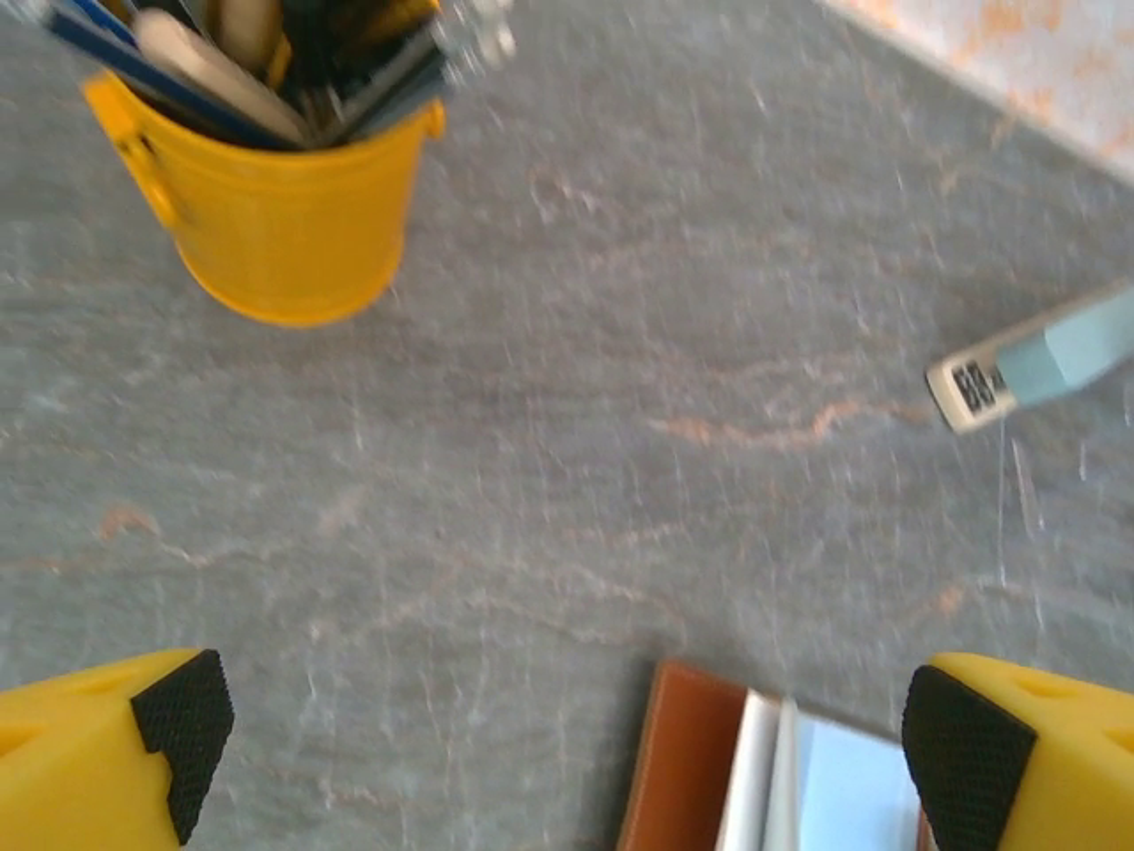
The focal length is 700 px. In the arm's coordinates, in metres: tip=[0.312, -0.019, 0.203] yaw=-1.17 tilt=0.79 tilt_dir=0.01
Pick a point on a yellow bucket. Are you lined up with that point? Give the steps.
Yellow bucket: at (293, 238)
Going straight down, the gripper lands at: (396, 644)
Offset right in the picture ≈ -0.048 m
Offset up in the picture ≈ 0.128 m
Picture right, in the arm's axes = (cos(yaw), sin(yaw)) = (cos(-1.17), sin(-1.17)) = (0.390, -0.921)
Picture up, in the arm's axes = (-sin(yaw), cos(yaw)) = (0.921, 0.390)
Move = offset right × picture right + offset up × picture up = -0.048 × (0.390, -0.921) + 0.128 × (0.921, 0.390) = (0.099, 0.094) m
Target = tip + move = (0.312, -0.019) + (0.099, 0.094) = (0.411, 0.075) m
Length of the move = √(0.099² + 0.094²) = 0.137 m
Lined up (within 0.02 m)? 0.137 ≥ 0.02, so no
